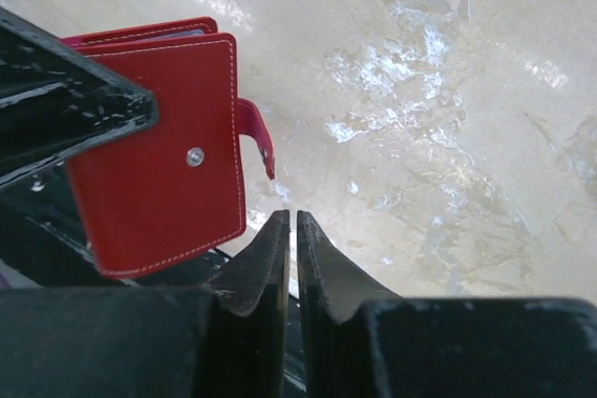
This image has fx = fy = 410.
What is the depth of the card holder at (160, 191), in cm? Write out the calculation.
Real span ~ 10.6 cm
Edge pixels: (133, 29), (197, 253)
Apparent span = sqrt((197 - 133)**2 + (253 - 29)**2) = 233 px
Distance = focal length * real span / apparent span = 410 * 10.6 / 233 = 18.7 cm
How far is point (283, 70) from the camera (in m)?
0.331
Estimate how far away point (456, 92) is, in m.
0.332
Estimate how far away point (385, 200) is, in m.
0.346
